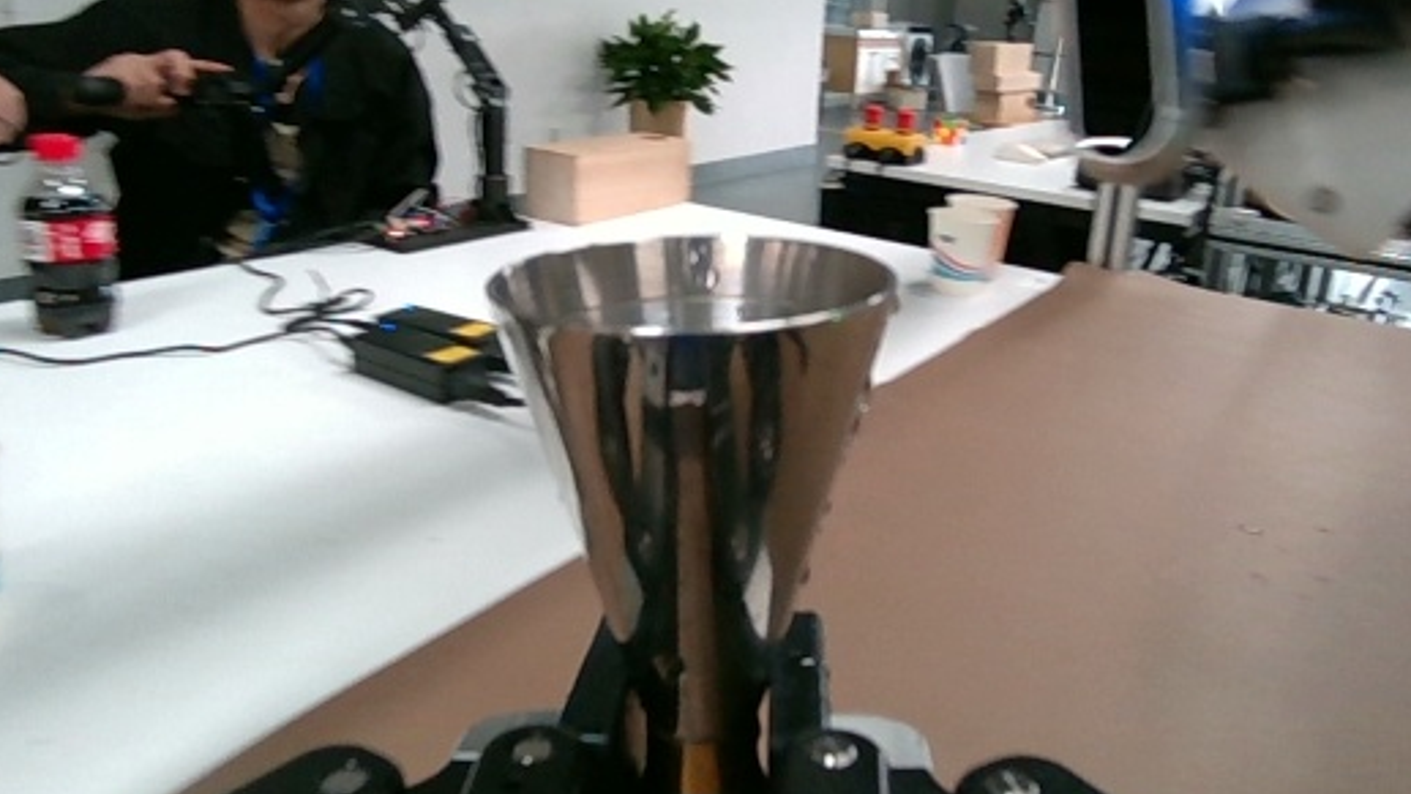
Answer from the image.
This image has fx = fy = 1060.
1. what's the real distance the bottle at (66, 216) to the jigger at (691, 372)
899 mm.
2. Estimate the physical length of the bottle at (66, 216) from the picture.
159 mm.
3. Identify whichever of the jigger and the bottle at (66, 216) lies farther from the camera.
The bottle.
